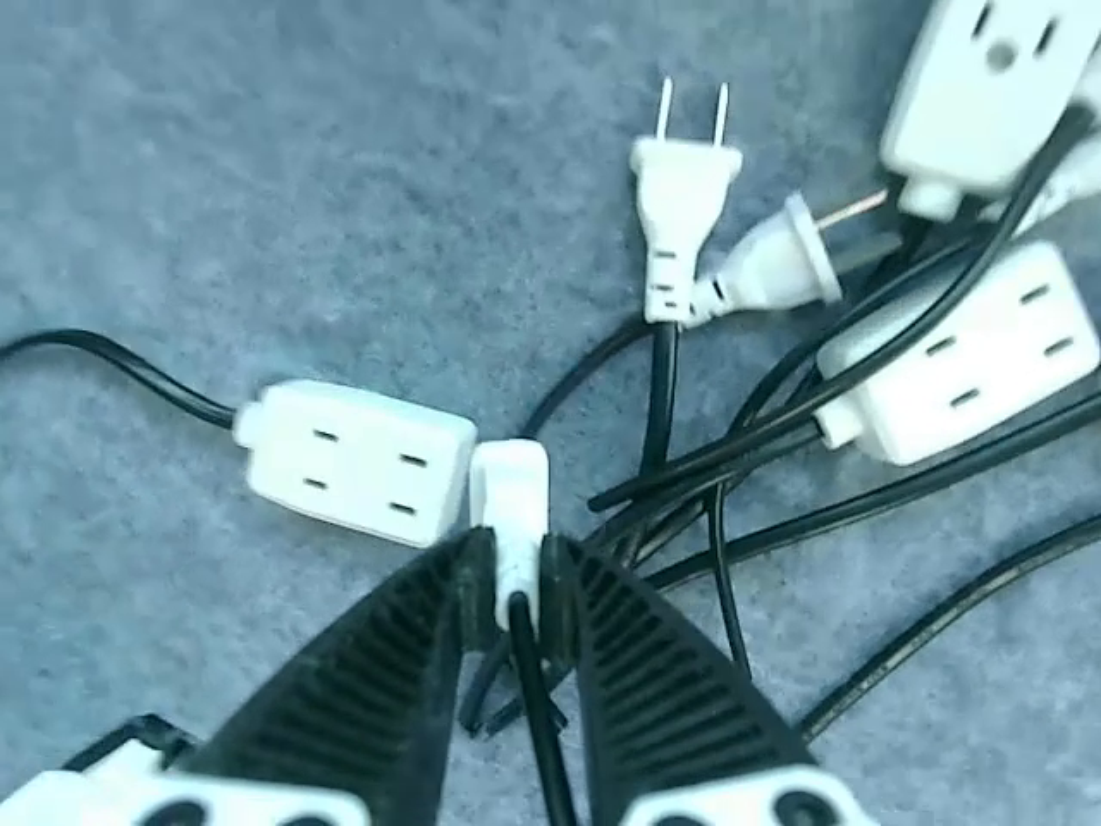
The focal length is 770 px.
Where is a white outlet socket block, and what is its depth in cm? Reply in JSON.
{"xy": [363, 455], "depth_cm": 19.4}
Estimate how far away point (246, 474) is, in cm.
22.1
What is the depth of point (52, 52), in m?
0.217
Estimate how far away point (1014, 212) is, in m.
0.159
